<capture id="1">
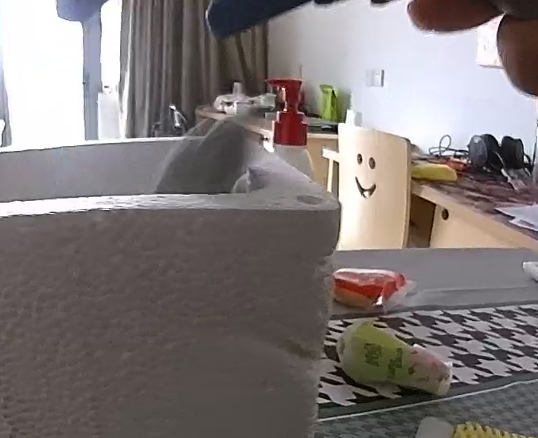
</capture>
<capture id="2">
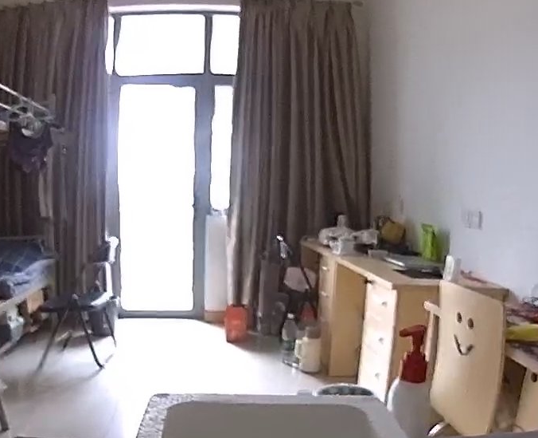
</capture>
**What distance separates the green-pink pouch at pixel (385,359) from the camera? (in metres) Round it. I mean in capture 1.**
About 0.3 m.

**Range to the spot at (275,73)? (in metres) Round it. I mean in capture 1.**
It's 3.6 m away.

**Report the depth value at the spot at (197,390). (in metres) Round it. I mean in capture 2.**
Its depth is about 2.5 m.

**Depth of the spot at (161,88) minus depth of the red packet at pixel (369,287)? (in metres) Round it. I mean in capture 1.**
About 3.1 m.

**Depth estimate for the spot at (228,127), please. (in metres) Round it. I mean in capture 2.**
It's roughly 4.0 m from the lens.

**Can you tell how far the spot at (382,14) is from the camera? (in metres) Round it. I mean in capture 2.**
3.6 m.

